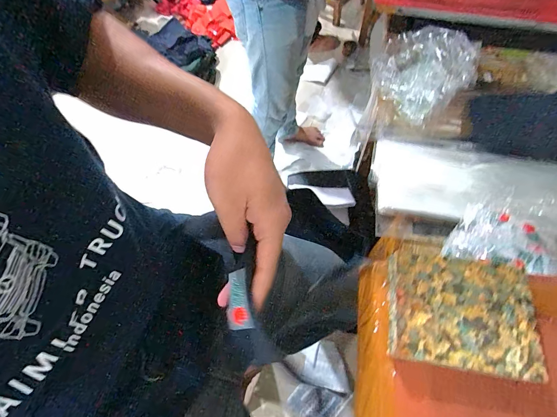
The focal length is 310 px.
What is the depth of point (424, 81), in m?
0.58
